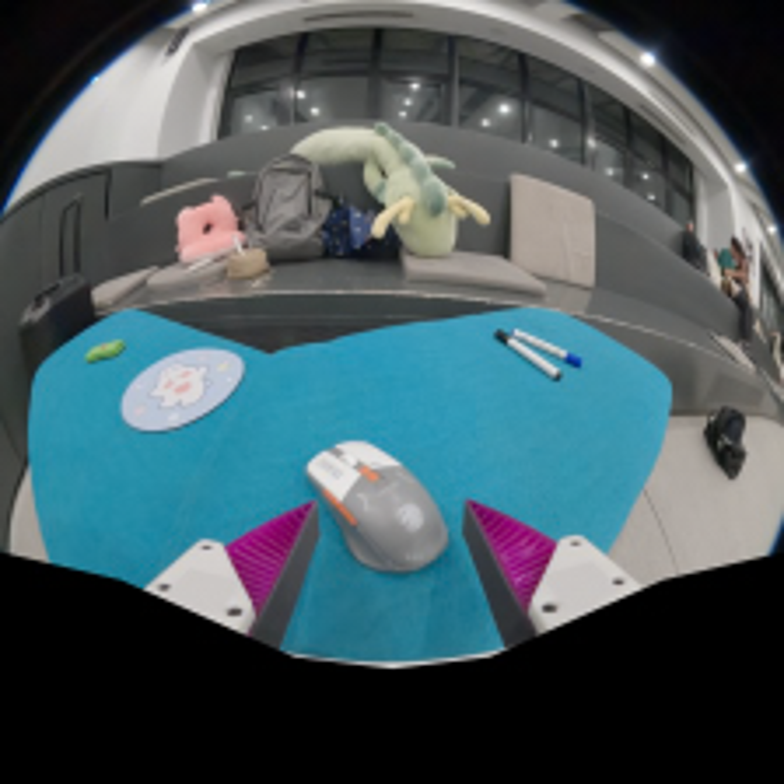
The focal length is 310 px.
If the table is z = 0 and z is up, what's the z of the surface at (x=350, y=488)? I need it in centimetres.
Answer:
3.4 centimetres
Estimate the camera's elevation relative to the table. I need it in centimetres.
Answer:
20.9 centimetres
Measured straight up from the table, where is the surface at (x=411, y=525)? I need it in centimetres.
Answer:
3.4 centimetres
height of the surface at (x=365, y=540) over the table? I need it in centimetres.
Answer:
2.0 centimetres
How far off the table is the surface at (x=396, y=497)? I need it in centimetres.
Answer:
3.9 centimetres
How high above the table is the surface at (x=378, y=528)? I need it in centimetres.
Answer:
3.1 centimetres
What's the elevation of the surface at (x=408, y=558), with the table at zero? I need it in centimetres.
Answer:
2.1 centimetres
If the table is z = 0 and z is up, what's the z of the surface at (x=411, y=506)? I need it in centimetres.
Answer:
3.8 centimetres
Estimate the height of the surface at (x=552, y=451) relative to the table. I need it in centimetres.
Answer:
0.0 centimetres
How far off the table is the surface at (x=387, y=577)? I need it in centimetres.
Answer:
0.0 centimetres
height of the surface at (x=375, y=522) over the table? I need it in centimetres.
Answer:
3.3 centimetres
